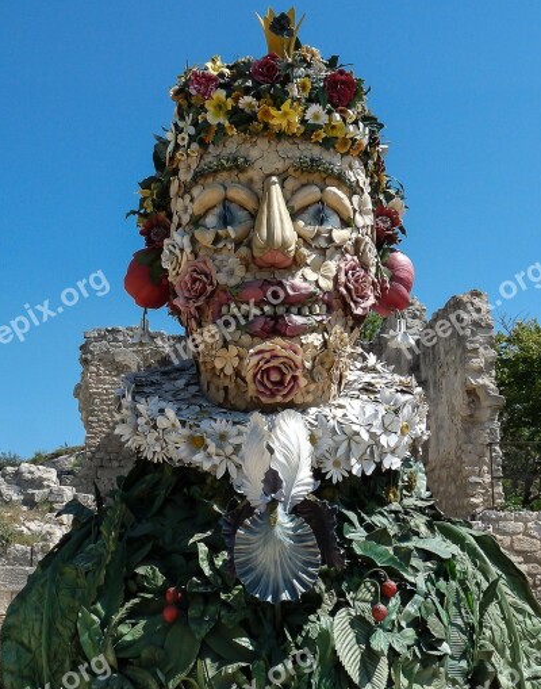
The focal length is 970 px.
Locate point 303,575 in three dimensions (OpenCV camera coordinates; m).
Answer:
(0.12, 0.82, 3.43)

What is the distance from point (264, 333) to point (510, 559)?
149cm

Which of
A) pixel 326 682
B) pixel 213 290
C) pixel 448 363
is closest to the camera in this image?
pixel 326 682

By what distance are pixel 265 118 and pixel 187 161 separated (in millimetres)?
426

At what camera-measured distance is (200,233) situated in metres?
4.05

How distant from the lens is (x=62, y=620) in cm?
370

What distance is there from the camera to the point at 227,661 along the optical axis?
343cm

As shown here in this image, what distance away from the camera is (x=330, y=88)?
4.23m

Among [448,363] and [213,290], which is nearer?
[213,290]

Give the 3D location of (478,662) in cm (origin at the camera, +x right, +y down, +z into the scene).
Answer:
(80, 122, 372)

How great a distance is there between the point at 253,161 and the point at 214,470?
4.26 ft

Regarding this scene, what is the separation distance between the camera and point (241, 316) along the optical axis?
398cm

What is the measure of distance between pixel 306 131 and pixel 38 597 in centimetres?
219

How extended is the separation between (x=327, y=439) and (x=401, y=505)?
49 cm

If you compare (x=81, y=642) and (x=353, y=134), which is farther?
(x=353, y=134)

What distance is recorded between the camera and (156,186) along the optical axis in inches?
177

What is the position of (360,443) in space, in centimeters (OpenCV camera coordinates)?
(36, 39, 384)

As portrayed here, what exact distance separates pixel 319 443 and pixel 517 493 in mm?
18004

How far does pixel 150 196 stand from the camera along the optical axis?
453cm

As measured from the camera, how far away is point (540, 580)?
9.65 metres

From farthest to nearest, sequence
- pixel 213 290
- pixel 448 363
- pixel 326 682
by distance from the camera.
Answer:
1. pixel 448 363
2. pixel 213 290
3. pixel 326 682

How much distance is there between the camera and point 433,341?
12784mm
